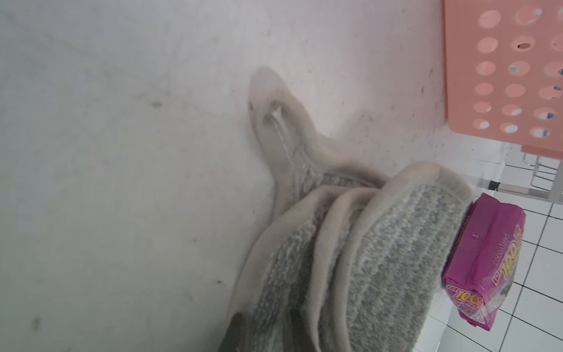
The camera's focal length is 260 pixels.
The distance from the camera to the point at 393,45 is 13 cm.
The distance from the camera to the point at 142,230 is 6 cm.
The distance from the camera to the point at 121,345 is 6 cm.
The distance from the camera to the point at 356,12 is 10 cm.
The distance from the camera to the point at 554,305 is 55 cm.
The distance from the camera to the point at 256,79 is 7 cm.
